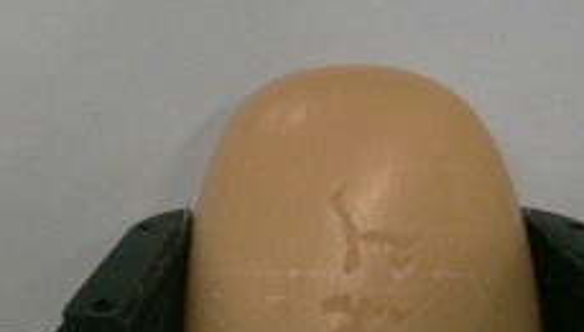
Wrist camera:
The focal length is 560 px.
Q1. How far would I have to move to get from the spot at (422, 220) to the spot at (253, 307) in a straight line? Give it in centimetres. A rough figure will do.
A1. Going straight from the spot at (422, 220) to the spot at (253, 307) covers 3 centimeters.

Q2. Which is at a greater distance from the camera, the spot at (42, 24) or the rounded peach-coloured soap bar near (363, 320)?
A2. Comparing the rounded peach-coloured soap bar near (363, 320) and the spot at (42, 24), the more distant object is the spot at (42, 24).

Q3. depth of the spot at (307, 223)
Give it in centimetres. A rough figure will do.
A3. The estimated depth of the spot at (307, 223) from the camera is 8 centimeters.

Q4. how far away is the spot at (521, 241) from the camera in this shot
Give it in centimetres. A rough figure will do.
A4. Looking through the camera, the spot at (521, 241) is about 9 centimeters away.

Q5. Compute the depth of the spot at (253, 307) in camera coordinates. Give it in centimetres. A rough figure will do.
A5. The range from the camera to the spot at (253, 307) is 8 centimeters.

